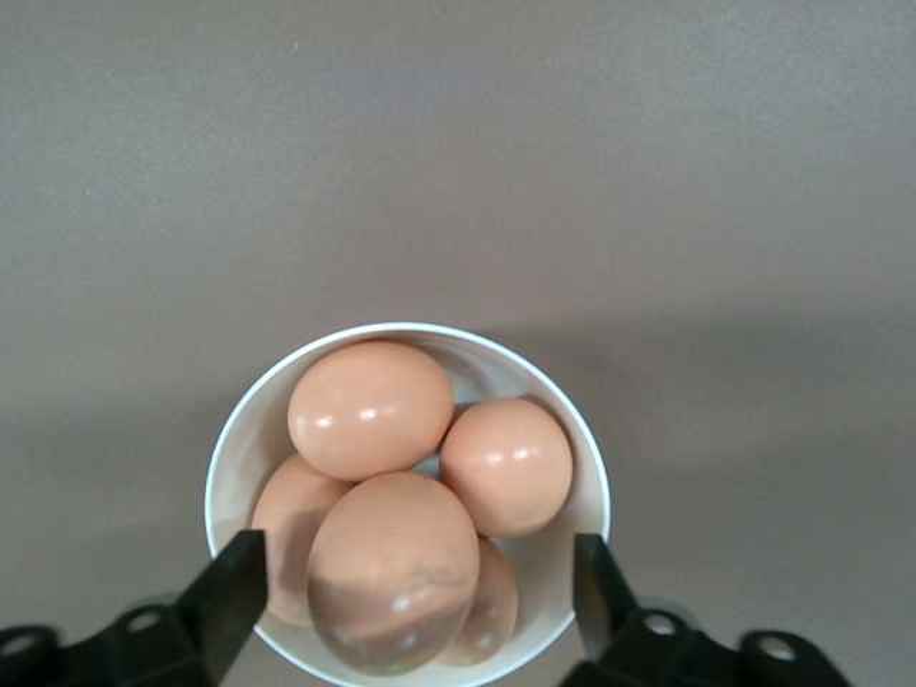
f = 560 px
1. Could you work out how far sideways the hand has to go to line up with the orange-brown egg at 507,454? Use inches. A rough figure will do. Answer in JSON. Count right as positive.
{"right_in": 1}
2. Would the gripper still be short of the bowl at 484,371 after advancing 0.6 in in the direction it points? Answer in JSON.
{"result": true}
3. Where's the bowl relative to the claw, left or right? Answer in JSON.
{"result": "right"}
